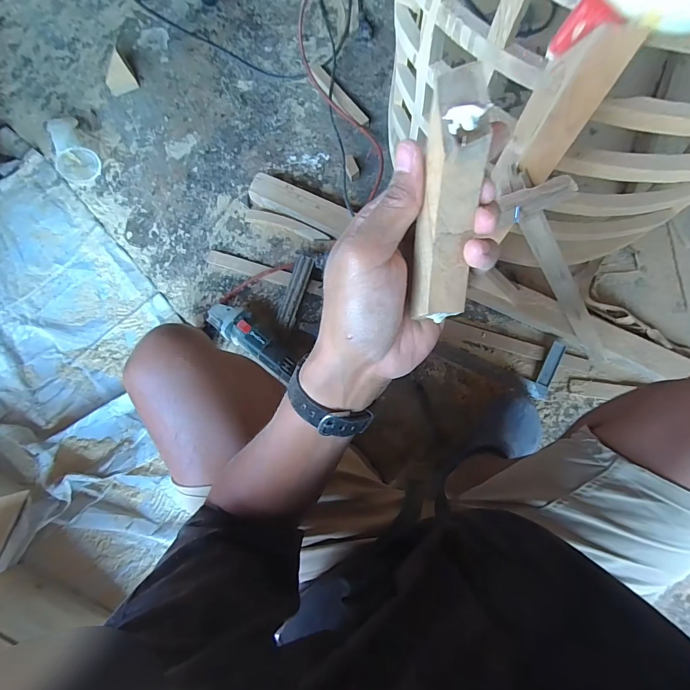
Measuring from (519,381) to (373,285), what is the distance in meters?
0.674

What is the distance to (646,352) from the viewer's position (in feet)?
2.390

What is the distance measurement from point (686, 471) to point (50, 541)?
1.036 m

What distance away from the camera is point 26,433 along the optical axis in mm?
773

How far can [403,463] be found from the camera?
75.8cm

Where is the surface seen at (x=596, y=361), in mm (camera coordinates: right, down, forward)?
(503, 33, 754)

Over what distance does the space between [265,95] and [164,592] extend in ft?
3.297

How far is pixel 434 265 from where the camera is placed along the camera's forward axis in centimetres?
19.3

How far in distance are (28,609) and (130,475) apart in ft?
0.887

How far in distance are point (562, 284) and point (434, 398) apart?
318 millimetres

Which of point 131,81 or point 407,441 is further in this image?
point 131,81

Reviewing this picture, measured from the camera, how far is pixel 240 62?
914 millimetres

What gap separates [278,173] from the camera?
862 millimetres

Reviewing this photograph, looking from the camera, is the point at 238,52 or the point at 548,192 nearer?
the point at 548,192

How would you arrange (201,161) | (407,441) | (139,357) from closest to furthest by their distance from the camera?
(139,357) < (407,441) < (201,161)

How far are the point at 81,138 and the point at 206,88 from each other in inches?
12.32

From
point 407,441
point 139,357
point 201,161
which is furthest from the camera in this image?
point 201,161

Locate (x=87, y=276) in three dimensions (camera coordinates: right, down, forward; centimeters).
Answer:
(-57.9, -15.4, 84.6)

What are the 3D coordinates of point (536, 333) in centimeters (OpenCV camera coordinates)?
(39.7, -2.5, 78.1)

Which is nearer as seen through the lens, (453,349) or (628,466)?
(628,466)

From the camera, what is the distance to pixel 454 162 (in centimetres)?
17.4

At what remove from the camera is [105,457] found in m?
0.783

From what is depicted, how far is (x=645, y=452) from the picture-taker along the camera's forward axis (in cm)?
41.3
